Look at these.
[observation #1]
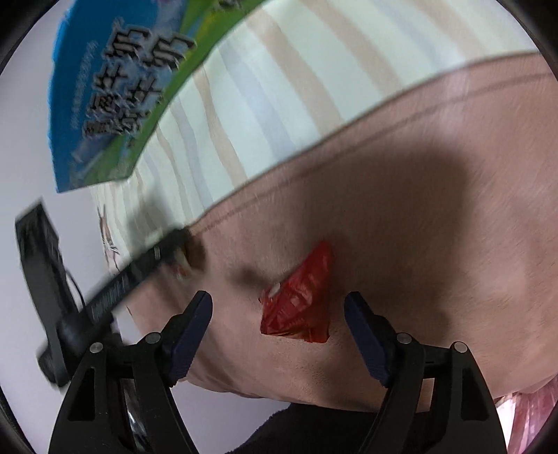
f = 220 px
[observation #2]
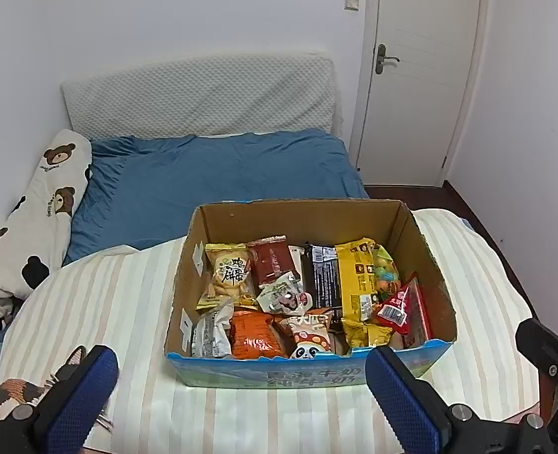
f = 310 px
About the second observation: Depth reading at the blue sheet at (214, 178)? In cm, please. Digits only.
130.3

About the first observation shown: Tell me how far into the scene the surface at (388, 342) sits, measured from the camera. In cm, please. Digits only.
6.7

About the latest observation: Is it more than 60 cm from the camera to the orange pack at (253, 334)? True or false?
False

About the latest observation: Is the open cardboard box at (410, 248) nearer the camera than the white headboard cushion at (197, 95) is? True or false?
True

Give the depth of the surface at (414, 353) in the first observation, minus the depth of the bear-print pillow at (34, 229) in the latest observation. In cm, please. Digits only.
-84.1

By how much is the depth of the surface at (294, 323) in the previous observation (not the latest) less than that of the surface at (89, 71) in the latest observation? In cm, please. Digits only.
120.6

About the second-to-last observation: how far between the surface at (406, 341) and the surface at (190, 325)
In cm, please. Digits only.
8.9

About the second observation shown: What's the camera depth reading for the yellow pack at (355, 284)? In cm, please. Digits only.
43.8

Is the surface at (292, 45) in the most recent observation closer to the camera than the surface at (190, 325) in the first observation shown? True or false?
False

